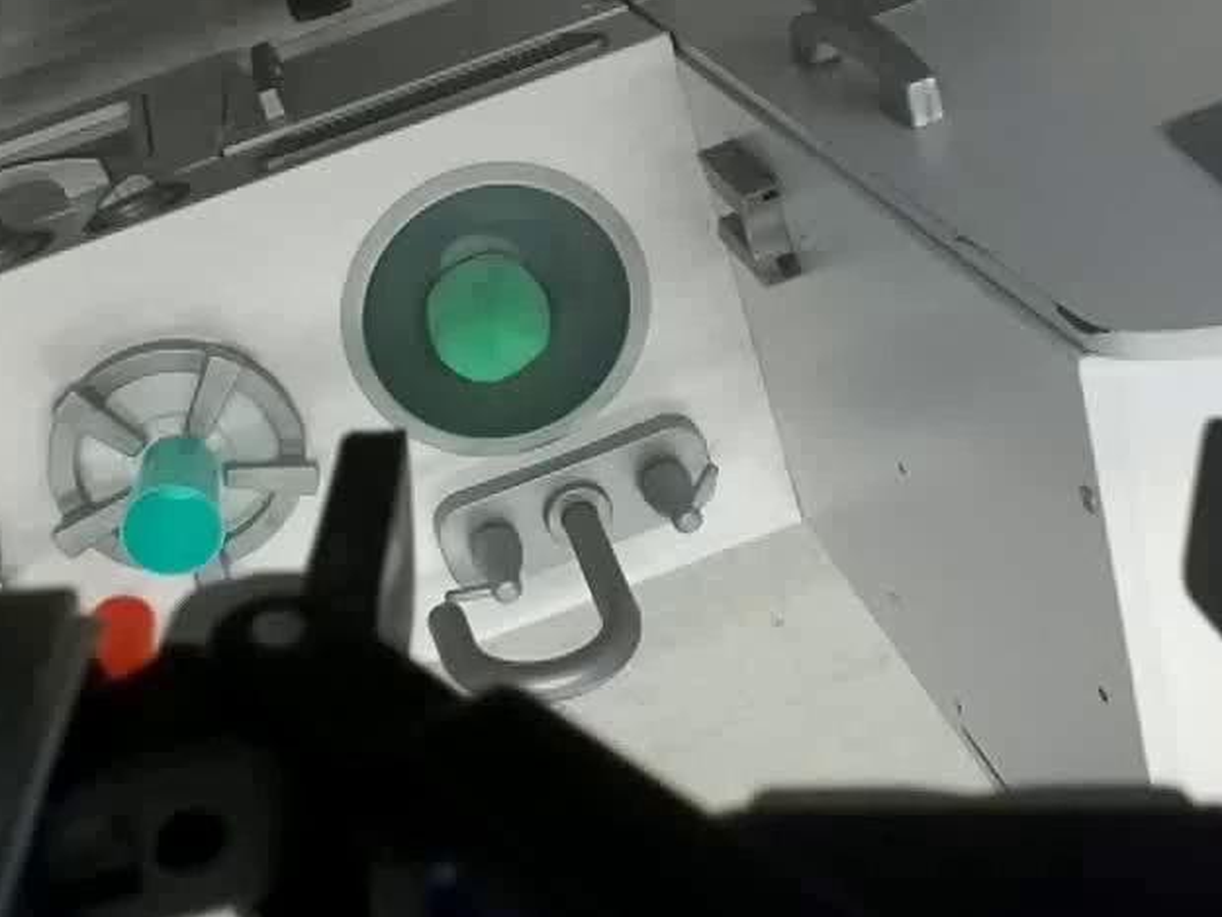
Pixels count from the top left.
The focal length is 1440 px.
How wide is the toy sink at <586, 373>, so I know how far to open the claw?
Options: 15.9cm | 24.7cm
15.9cm
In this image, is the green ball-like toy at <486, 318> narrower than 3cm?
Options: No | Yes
No
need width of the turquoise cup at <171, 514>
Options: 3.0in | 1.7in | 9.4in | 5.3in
1.7in
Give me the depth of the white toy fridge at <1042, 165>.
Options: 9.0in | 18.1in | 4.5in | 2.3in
18.1in
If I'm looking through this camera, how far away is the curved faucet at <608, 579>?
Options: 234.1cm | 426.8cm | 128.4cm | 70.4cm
70.4cm
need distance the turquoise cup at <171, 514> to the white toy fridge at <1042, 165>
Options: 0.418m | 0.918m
0.418m
